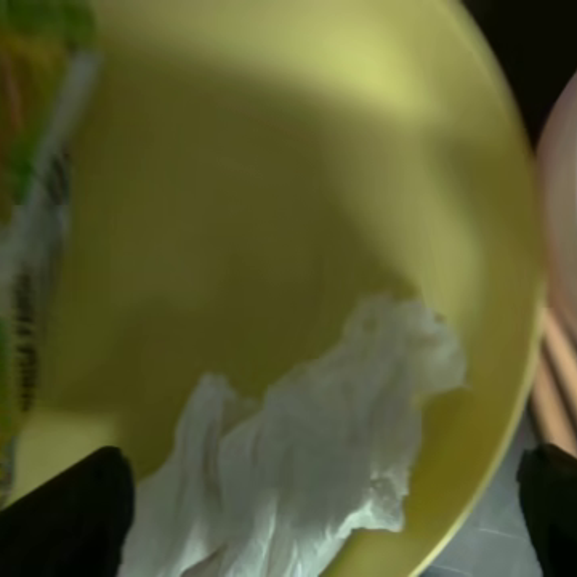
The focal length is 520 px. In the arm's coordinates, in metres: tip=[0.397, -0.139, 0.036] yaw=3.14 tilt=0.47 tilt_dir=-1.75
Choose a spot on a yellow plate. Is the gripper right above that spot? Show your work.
Yellow plate: at (303, 169)
Spot straight below the gripper: (311, 446)
Offset right in the image ≈ -0.001 m
Offset up in the image ≈ 0.064 m
Image right, in the arm's axes = (cos(yaw), sin(yaw)) = (cos(3.14), sin(3.14)) = (-1.000, 0.002)
Image up, in the arm's axes = (-sin(yaw), cos(yaw)) = (-0.002, -1.000)
Move = offset right × image right + offset up × image up = -0.001 × (-1.000, 0.002) + 0.064 × (-0.002, -1.000) = (0.001, -0.064) m
New position = tip + move = (0.397, -0.139) + (0.001, -0.064) = (0.398, -0.203) m
Distance to move = √(0.001² + (-0.064)²) = 0.064 m
Lined up (within 0.02 m)? 0.064 ≥ 0.02, so no
